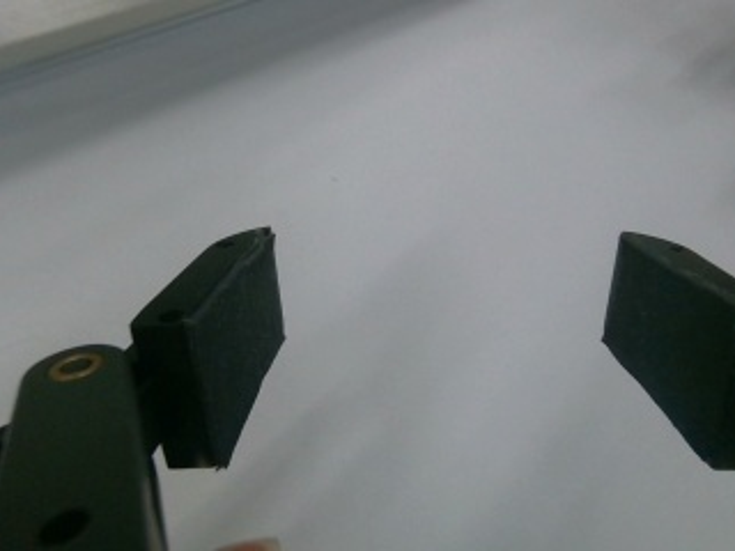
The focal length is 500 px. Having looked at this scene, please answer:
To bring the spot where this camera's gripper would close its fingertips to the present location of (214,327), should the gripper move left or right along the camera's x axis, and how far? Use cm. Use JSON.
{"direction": "left", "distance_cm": 4.3}

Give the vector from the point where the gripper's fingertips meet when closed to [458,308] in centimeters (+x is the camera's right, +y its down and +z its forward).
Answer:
(1.3, 1.0, 6.8)

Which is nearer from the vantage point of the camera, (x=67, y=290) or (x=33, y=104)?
(x=67, y=290)

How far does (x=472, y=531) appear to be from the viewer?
142 millimetres

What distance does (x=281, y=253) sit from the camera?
0.589 ft

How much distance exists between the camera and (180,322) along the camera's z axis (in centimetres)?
7.3

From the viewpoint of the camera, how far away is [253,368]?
92 mm

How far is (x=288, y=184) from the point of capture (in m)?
0.195

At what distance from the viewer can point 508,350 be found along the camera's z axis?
0.173m

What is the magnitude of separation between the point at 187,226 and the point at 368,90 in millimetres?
104

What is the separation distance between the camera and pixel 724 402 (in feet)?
0.225

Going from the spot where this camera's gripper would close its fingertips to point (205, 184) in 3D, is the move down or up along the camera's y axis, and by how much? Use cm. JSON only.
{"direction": "up", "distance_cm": 3.5}

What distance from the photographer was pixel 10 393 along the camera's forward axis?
0.475 feet

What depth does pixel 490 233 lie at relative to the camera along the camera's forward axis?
0.648 feet

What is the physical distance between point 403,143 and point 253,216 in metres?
0.073

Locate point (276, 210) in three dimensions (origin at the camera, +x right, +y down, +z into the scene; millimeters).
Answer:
(-33, -24, 188)

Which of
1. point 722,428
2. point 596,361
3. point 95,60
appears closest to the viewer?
point 722,428

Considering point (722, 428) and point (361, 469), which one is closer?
point (722, 428)

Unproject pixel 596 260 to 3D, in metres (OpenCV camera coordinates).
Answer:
(0.094, -0.006, 0.198)

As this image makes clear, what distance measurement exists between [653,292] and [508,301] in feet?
0.326

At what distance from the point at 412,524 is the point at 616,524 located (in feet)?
0.214

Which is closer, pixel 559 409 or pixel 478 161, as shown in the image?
pixel 559 409

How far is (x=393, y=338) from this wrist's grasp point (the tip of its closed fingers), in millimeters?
63

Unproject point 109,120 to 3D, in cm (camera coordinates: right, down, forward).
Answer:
(-9.7, -5.8, 19.6)

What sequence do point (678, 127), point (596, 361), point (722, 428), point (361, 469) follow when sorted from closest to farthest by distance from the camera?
point (722, 428) < point (361, 469) < point (596, 361) < point (678, 127)

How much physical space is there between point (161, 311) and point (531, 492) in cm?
12.5

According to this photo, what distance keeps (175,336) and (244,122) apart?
0.152 meters
